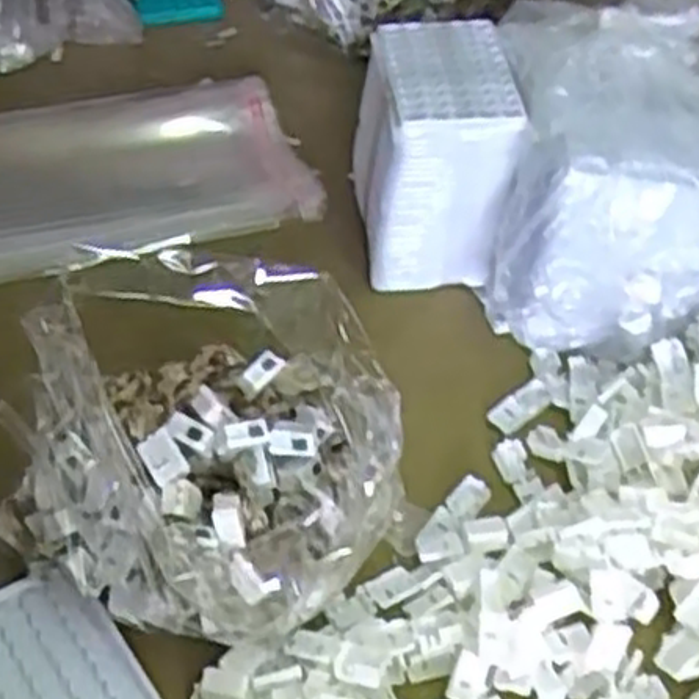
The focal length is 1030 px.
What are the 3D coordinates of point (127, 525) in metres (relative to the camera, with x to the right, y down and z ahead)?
(-0.119, 0.095, 0.558)

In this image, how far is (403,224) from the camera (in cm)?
73.2

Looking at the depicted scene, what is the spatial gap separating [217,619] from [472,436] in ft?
0.765

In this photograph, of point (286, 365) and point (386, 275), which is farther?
point (386, 275)

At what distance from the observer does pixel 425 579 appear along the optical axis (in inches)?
24.10

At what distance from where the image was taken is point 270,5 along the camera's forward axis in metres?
0.987

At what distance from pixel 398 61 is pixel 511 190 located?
0.118 metres

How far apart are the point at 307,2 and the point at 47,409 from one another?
56.4cm

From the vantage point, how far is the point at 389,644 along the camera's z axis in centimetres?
57.3

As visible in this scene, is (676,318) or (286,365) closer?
(286,365)

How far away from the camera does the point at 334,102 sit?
0.908 meters

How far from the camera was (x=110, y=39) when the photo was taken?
3.075 ft

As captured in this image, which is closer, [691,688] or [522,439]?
[691,688]

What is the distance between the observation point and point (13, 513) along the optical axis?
0.587m

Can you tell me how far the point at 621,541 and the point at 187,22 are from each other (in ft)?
2.147

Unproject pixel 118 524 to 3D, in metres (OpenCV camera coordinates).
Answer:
(-0.125, 0.094, 0.558)

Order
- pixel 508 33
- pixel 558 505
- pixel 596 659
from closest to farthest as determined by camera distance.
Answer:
pixel 596 659 < pixel 558 505 < pixel 508 33

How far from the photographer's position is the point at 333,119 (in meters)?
0.892

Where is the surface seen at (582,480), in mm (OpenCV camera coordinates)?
(148, 83, 667)

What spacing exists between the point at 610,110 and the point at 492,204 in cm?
10.1

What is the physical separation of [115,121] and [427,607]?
1.574ft

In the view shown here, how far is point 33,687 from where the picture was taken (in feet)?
1.827

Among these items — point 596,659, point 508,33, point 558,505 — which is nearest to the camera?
point 596,659
